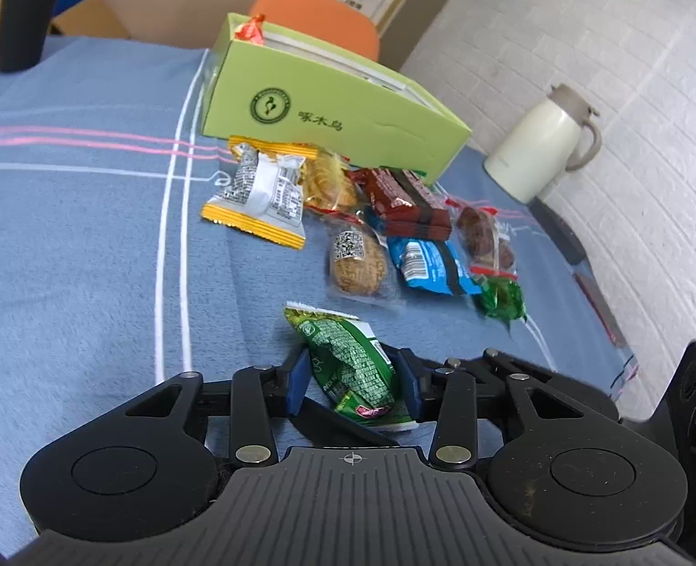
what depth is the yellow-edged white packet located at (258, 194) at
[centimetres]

19.9 centimetres

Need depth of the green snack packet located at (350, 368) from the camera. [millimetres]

138 millimetres

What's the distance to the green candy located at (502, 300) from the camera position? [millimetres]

278 millimetres

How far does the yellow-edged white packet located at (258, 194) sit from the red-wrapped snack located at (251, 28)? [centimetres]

22.2 centimetres

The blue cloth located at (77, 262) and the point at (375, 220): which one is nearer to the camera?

the blue cloth located at (77, 262)

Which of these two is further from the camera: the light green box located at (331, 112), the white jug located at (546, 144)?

the white jug

